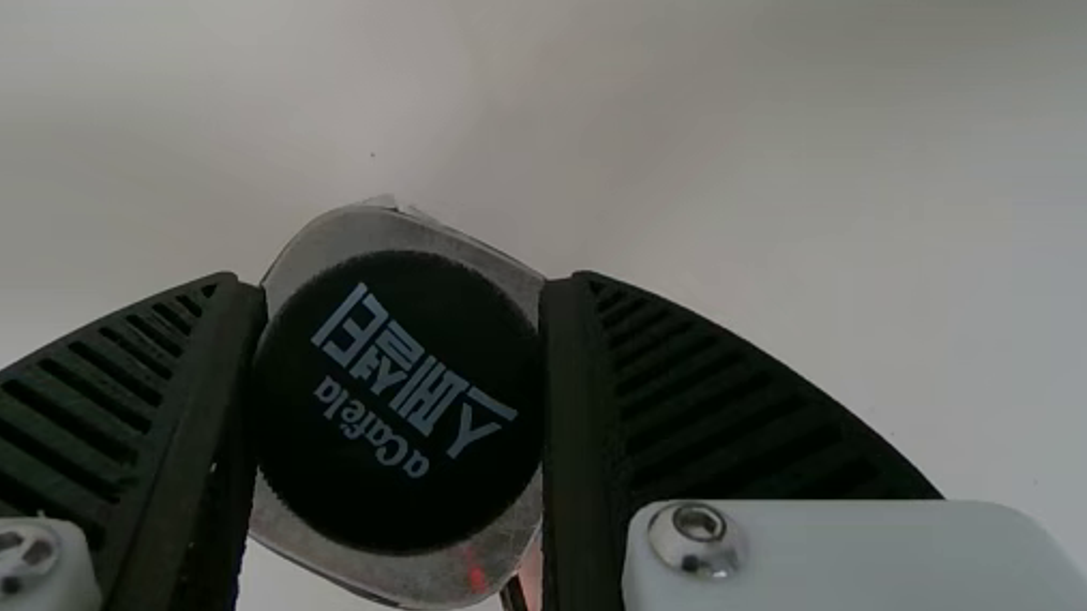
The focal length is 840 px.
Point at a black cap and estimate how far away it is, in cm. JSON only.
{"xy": [399, 363], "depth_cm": 10.9}
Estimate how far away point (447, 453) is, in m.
0.108
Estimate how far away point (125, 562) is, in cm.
7.3
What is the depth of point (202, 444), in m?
0.089
